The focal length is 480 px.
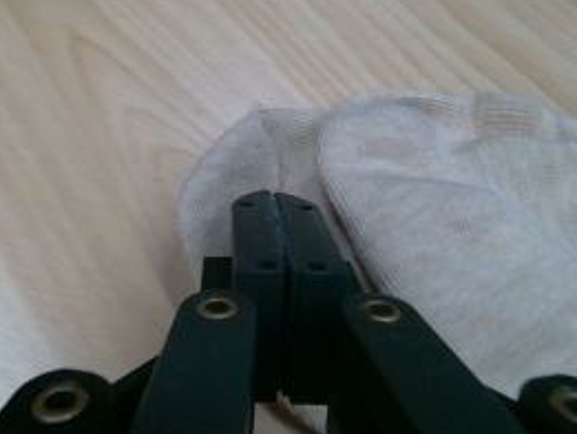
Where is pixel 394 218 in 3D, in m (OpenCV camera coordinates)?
(0.022, 0.000, 0.105)

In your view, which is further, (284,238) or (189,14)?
(189,14)

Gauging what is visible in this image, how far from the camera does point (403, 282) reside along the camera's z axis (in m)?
0.100

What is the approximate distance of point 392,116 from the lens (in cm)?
12.4

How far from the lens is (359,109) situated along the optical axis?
12.4cm

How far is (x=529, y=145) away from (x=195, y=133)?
0.278ft

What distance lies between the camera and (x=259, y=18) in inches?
5.91

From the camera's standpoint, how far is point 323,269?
0.258ft

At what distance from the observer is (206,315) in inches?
2.67

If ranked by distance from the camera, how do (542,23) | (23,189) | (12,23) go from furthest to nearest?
(542,23)
(12,23)
(23,189)

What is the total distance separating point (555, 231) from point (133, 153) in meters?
0.102

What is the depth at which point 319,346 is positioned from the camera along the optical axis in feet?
0.254

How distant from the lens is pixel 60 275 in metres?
0.101

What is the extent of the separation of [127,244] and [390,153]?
0.216ft

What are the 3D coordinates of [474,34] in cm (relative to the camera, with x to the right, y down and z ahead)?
(6.0, -6.0, 16.5)

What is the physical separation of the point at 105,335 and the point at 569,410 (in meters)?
0.081

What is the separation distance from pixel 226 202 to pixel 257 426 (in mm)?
46

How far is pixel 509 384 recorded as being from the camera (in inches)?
3.87

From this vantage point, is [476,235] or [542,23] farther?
[542,23]

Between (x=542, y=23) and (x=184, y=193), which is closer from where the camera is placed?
(x=184, y=193)

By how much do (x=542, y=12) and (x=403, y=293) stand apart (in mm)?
133

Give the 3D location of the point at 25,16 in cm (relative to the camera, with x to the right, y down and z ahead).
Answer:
(-7.8, -5.9, 13.3)

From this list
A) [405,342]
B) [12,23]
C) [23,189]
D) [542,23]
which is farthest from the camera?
[542,23]
